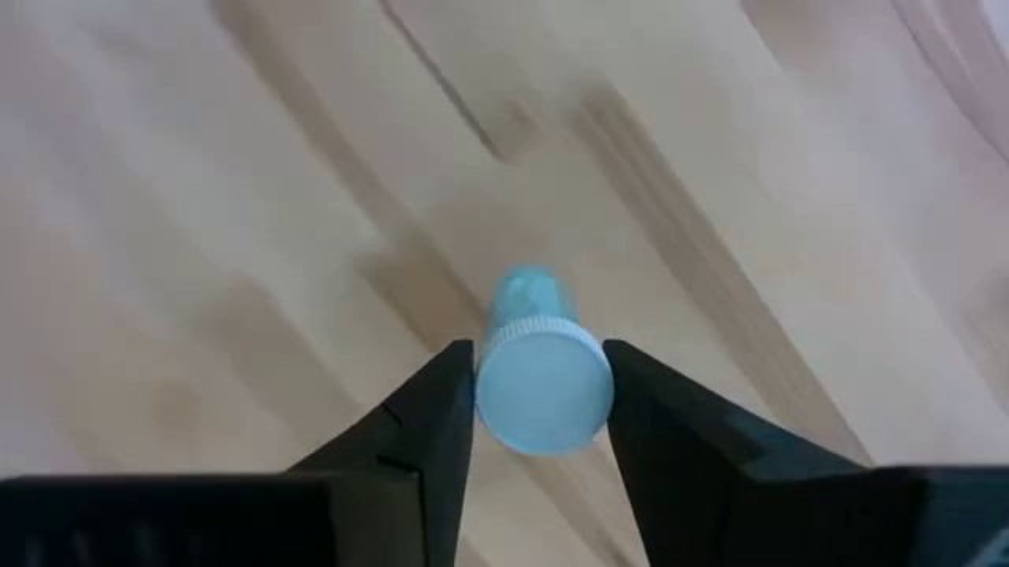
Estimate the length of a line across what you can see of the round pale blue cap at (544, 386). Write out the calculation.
Actual size ≈ 2.6 cm
Endpoints: (544, 315), (544, 454)
Size in pixels = 454 − 315 = 139 px
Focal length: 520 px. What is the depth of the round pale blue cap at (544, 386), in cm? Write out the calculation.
Distance = focal length × actual size ÷ size in pixels = 520 × 2.6 ÷ 139 = 9.7 cm
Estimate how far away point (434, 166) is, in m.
0.167
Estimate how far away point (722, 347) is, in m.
0.170
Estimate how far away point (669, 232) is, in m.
0.166
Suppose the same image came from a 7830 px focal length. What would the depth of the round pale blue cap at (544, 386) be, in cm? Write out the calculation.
Distance = focal length × actual size ÷ size in pixels = 7830 × 2.6 ÷ 139 = 146.5 cm
